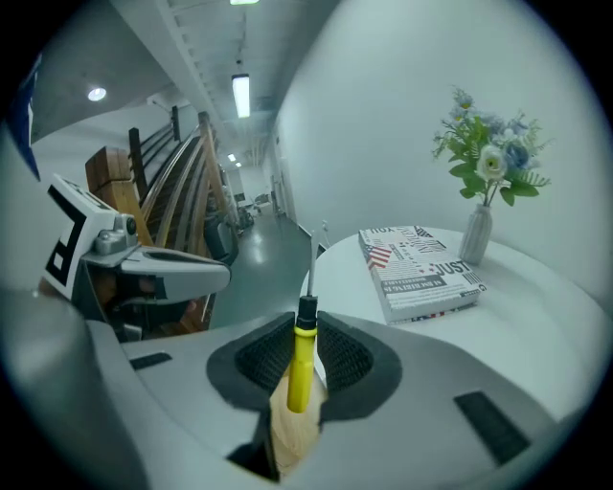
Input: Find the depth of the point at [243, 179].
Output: 139.8 inches
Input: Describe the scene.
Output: A fisheye view from a gripper looks down a long corridor with pale walls and ceiling lights. A round white table on the right holds a thick box or book with printed text and a vase of blue and white flowers. A tool with a yellow and black handle is upright between the gripper's fingers, and wooden structures stand on the left.
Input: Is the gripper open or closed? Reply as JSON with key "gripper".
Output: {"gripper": "closed"}
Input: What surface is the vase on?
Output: It is on a round white table.
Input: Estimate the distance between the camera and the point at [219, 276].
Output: 5.1 inches
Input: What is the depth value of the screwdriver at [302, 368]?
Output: 3.9 inches
